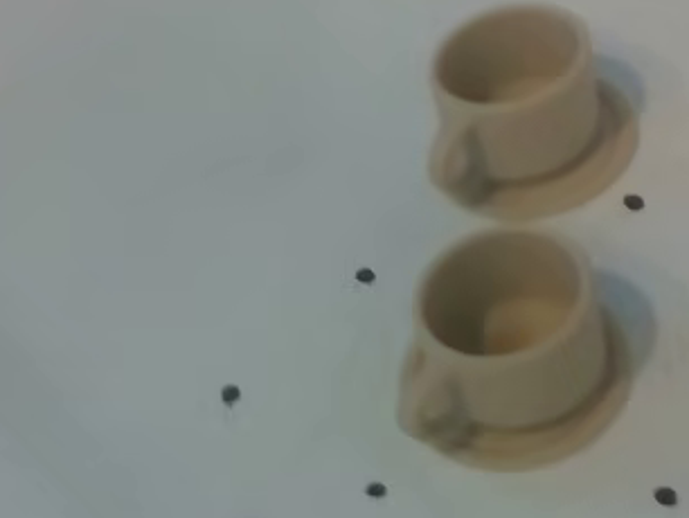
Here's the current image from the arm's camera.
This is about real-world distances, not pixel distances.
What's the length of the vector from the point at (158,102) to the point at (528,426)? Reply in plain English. The 3D distance between the point at (158,102) and the point at (528,426) comes to 0.229 m.
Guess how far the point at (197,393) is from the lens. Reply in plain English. The camera sees the point at (197,393) at a depth of 0.466 m.
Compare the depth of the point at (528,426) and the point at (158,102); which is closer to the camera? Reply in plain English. Out of the point at (528,426) and the point at (158,102), closest to the camera is the point at (528,426).
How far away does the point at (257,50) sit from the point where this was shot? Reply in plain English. From where the picture was taken, the point at (257,50) is about 0.575 m away.
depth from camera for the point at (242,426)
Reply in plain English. Measured from the camera, the point at (242,426) is 0.453 m away.
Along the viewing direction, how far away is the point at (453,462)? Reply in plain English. Seen from the camera, the point at (453,462) lies at a depth of 0.425 m.
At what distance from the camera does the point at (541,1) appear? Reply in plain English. The point at (541,1) sits 0.554 m from the camera.
